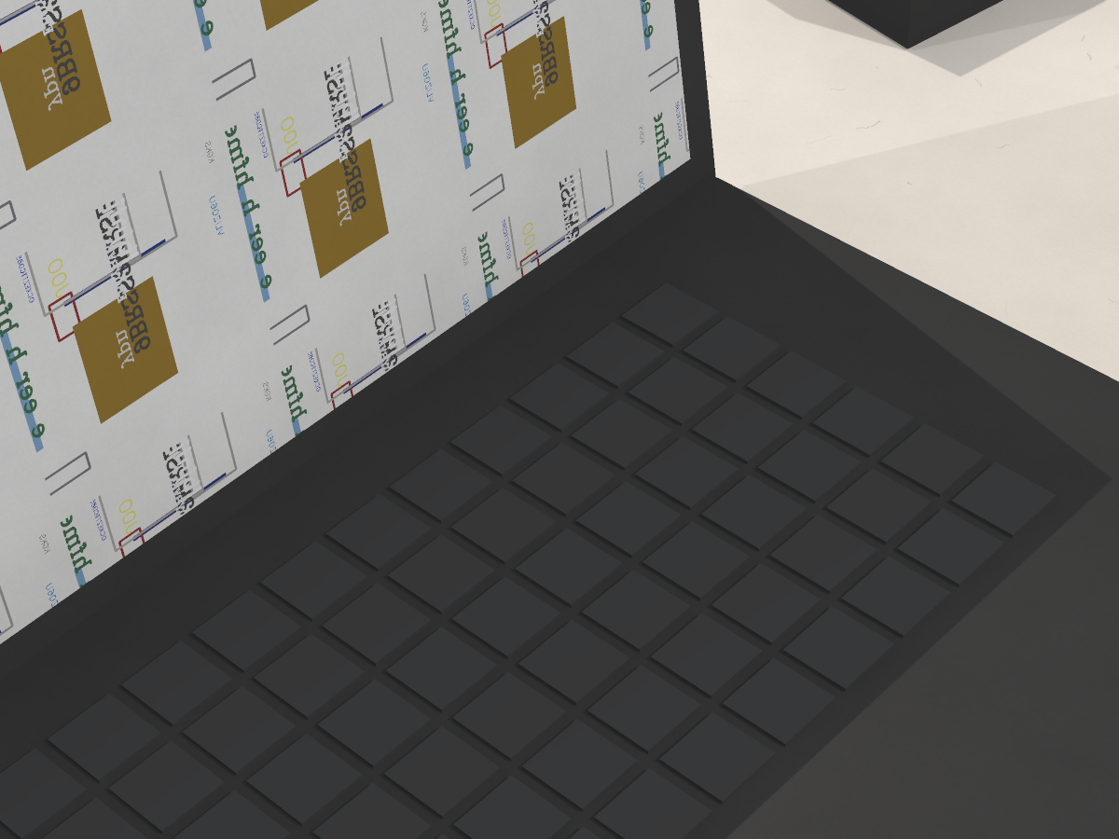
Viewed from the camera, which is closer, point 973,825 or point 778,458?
point 973,825

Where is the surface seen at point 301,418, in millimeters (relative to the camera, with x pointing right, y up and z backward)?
(-56, 0, -554)

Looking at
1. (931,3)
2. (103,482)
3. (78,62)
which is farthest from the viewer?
(931,3)

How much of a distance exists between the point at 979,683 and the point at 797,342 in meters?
0.110

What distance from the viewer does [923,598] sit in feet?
1.712

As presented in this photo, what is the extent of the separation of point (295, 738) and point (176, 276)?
3.78 inches

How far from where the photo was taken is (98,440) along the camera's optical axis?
0.512 metres

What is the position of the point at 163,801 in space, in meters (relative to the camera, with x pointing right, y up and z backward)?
(-0.077, -0.074, -0.490)

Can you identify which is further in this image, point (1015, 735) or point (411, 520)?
point (411, 520)

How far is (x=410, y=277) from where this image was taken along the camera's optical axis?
1.849ft

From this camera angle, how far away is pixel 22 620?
1.687ft

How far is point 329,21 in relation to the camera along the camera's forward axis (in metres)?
0.517

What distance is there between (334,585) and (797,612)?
0.097 meters

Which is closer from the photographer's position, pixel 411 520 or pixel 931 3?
pixel 411 520

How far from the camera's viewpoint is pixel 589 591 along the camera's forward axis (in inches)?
20.77

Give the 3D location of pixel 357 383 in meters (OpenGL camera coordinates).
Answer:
(-0.045, 0.008, -0.563)

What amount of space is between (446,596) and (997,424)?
0.428 ft

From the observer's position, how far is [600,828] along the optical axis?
48.2 centimetres

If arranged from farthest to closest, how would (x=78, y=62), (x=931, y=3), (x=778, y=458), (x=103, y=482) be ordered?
(x=931, y=3) → (x=778, y=458) → (x=103, y=482) → (x=78, y=62)

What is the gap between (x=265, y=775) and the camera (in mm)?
494

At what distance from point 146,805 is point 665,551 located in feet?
0.398

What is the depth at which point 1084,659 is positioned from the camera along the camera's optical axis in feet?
1.671

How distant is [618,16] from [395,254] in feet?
0.263
